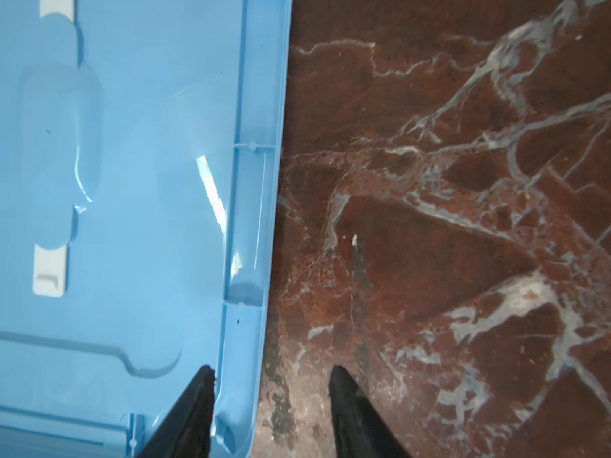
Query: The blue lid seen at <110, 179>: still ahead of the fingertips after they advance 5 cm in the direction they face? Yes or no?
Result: Yes
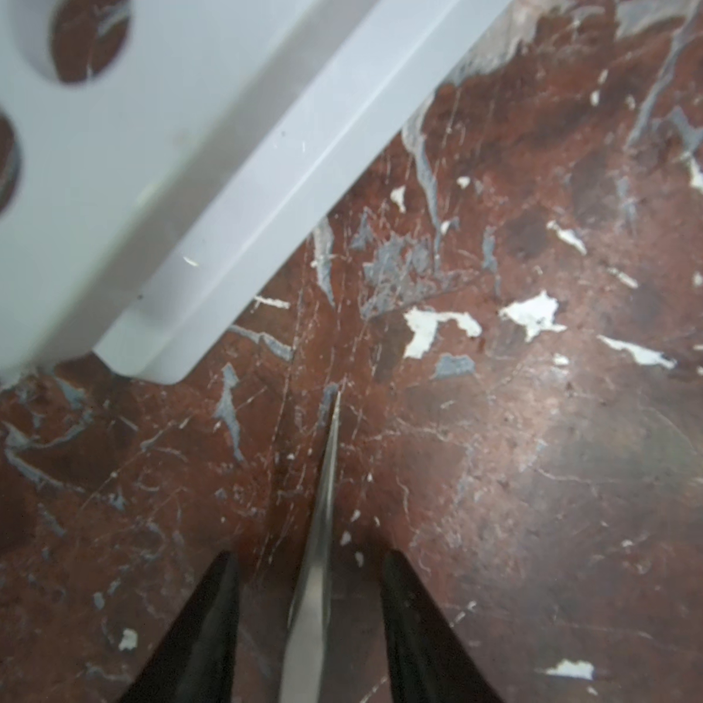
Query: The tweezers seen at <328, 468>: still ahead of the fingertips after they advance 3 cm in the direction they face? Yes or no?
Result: No
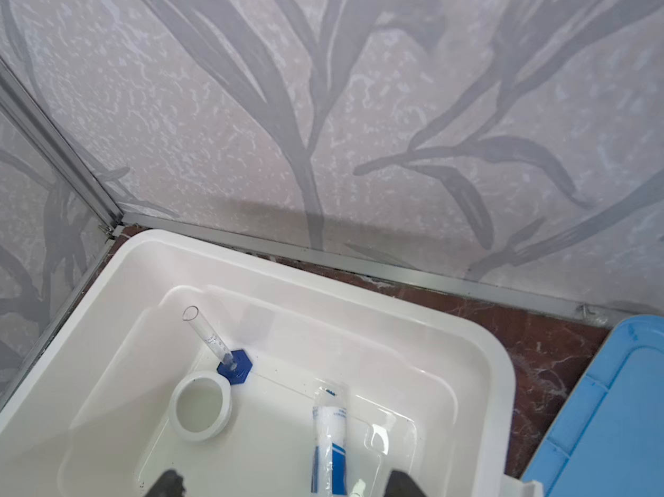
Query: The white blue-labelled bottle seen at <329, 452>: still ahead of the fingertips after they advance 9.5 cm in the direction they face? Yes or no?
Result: Yes
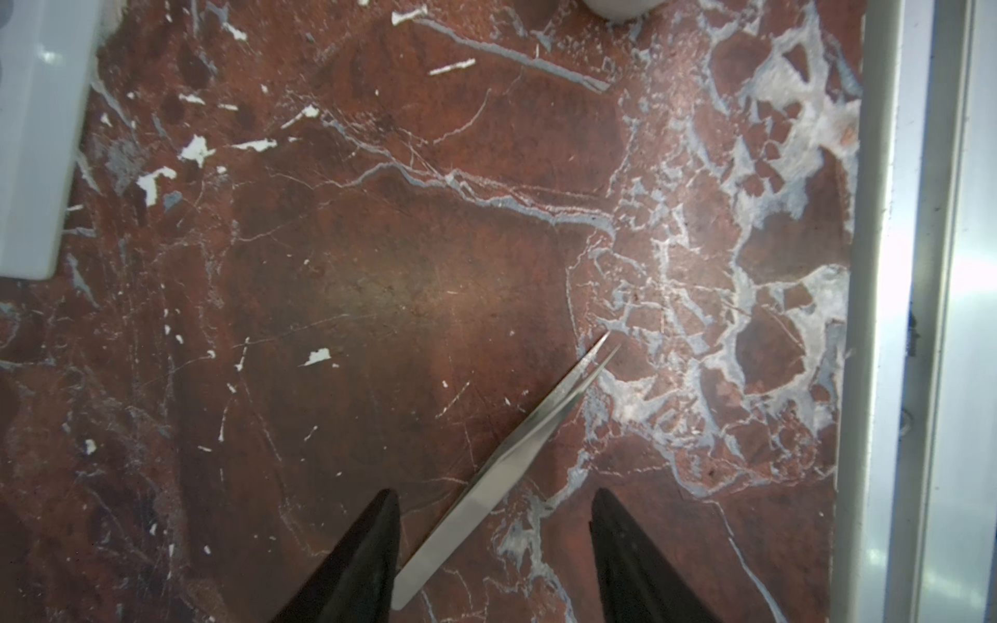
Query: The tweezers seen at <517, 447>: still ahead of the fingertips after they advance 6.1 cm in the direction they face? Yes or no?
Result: No
